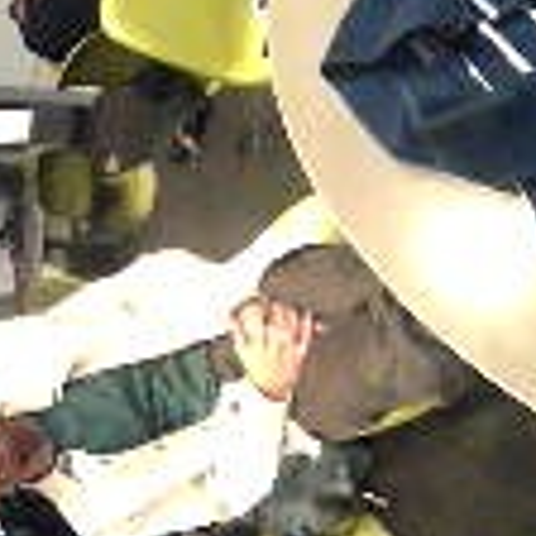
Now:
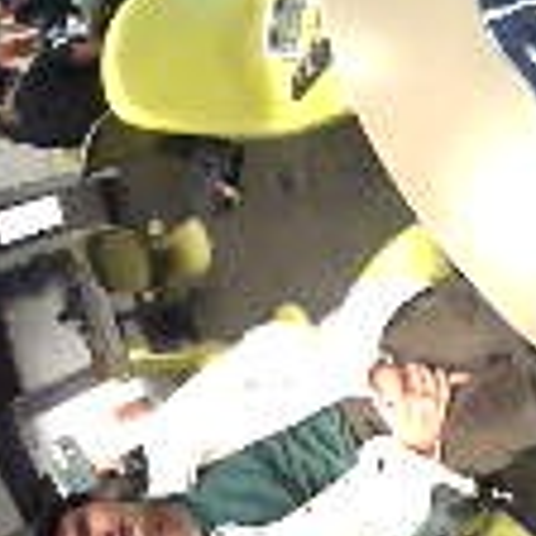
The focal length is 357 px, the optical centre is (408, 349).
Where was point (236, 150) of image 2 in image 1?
[205, 105]
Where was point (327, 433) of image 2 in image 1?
[192, 371]
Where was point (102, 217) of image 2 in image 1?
[64, 140]
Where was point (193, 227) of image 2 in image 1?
[146, 171]
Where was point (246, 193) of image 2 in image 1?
[205, 151]
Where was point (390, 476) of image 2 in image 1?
[242, 423]
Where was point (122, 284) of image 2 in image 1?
[62, 208]
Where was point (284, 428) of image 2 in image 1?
[150, 356]
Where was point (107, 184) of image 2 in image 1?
[81, 112]
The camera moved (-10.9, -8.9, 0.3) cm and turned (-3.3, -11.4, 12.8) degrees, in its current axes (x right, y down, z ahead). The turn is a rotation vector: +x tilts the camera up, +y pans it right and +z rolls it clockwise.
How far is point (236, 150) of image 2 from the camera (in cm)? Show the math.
In image 1: (205, 105)
Lens distortion: too large to triangulate
Depth by eye ~ 169.9 cm
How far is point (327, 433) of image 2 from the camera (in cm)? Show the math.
In image 1: (192, 371)
Lens distortion: too large to triangulate
Depth by eye ~ 67.3 cm
